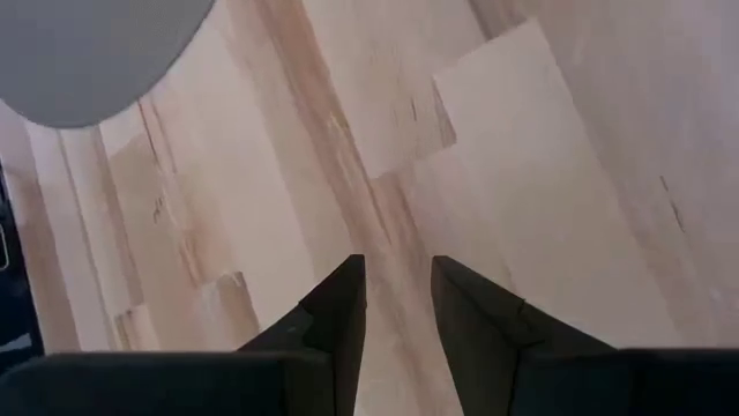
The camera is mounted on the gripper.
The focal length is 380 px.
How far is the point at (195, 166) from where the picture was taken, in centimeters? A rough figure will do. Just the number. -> 22
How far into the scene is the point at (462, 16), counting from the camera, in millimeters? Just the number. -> 153
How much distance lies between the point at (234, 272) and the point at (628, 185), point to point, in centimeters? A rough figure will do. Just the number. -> 19
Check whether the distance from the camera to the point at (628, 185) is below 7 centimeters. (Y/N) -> N
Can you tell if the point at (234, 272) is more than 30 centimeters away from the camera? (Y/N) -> N
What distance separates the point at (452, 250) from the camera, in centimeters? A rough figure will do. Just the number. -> 16
